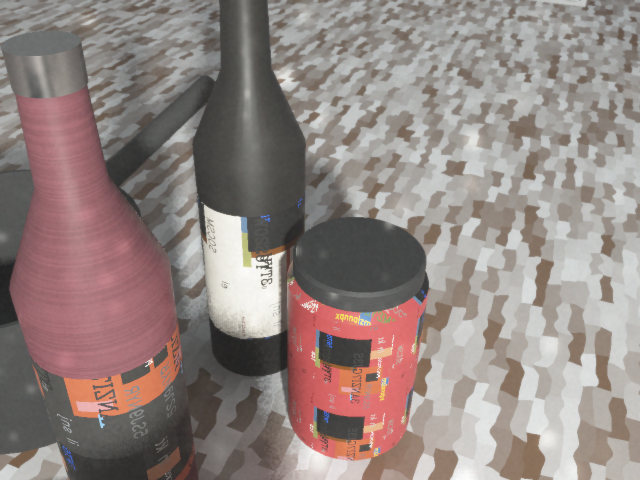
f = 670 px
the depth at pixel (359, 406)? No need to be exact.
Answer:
The depth is 0.43 metres.
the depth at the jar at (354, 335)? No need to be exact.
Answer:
The depth is 0.39 metres.
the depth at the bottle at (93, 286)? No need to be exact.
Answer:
The depth is 0.30 metres.
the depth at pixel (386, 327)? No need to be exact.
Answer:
The depth is 0.39 metres.
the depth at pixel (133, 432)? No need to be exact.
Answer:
The depth is 0.35 metres.
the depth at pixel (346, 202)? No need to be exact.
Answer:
The depth is 0.74 metres.
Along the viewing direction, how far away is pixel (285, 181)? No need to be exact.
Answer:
The depth is 0.44 metres.
